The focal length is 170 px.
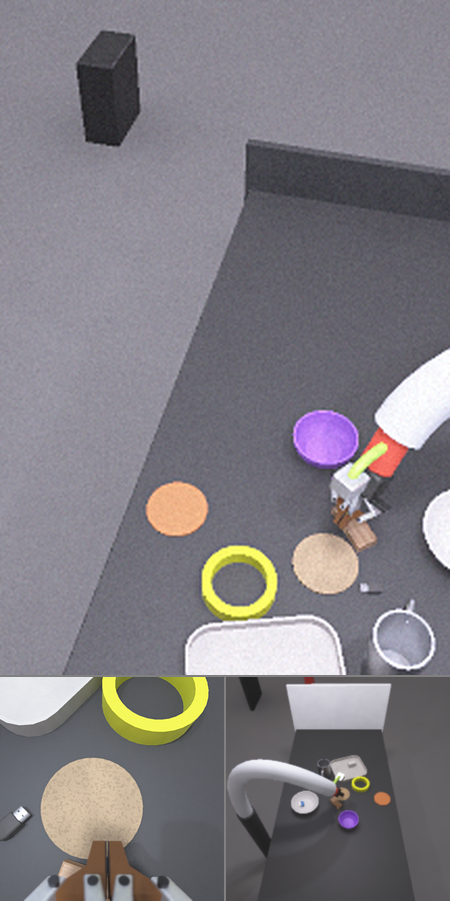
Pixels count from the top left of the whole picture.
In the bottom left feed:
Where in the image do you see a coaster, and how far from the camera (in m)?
(90,806), 0.149 m

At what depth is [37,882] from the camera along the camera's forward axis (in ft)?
0.443

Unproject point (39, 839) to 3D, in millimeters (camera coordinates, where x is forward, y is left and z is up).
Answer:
(143, 62, -44)

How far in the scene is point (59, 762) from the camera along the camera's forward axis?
0.162 metres

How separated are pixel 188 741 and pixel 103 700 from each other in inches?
3.71

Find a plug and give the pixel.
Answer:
(11, 824)

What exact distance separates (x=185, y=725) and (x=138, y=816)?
0.090 metres

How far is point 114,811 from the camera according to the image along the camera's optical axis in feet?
0.491

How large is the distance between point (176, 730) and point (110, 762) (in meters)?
0.064

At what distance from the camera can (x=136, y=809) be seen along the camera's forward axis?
151 millimetres

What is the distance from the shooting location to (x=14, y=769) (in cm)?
15.7

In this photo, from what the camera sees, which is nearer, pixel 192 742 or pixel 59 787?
pixel 59 787

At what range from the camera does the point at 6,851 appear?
139 millimetres

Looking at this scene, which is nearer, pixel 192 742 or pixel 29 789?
pixel 29 789

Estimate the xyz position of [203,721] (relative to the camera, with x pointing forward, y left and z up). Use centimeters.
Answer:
(18.4, -9.6, 7.1)

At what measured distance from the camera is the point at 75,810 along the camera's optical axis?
0.147 m

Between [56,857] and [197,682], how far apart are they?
0.205 m

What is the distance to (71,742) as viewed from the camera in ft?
0.550
